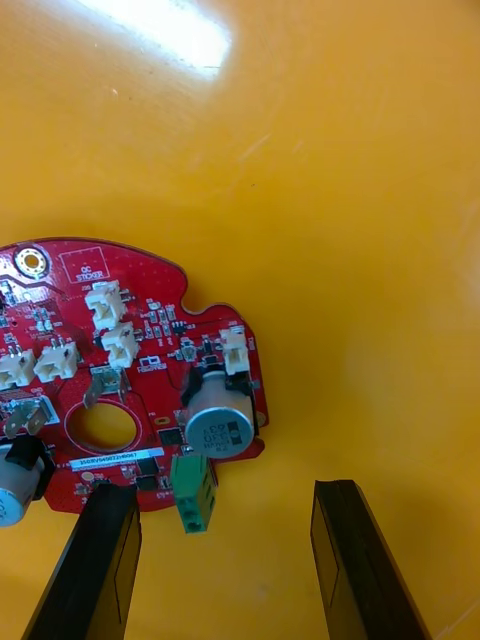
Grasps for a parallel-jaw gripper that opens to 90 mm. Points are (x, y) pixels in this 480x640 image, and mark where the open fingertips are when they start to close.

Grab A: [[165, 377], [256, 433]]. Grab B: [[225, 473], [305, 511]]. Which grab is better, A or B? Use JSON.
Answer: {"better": "A", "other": "misses"}

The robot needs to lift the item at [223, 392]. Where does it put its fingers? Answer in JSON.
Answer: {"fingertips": [[162, 350], [286, 425]]}

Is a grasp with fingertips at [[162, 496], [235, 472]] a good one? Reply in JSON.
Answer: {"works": true}

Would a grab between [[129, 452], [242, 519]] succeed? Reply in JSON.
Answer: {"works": true}

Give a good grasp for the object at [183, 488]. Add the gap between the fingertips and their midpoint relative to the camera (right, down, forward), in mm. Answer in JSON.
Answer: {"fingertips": [[145, 491], [248, 472]], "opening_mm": 31, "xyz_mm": [-10, 50, 114]}

